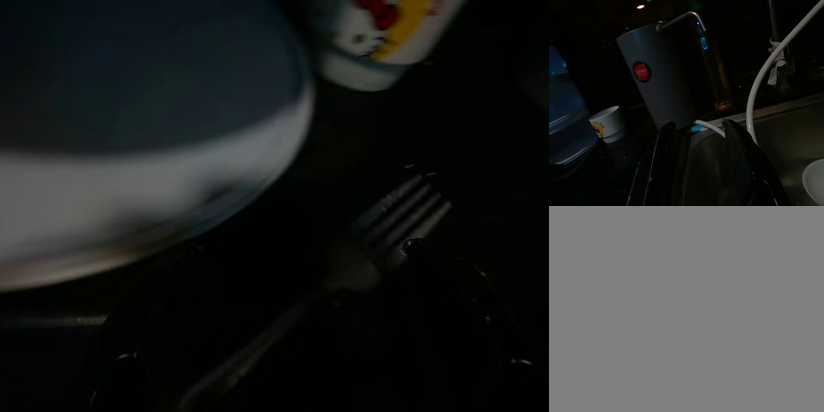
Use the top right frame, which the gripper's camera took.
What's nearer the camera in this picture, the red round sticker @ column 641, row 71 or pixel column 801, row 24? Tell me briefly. Pixel column 801, row 24, it seems.
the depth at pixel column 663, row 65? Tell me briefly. Somewhere near 378 mm.
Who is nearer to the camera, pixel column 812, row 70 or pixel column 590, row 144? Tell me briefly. Going with pixel column 812, row 70.
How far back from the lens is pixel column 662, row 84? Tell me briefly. Depth: 382 mm.
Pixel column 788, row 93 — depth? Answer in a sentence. I'd estimate 423 mm.
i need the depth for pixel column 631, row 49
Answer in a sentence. It's 367 mm away.
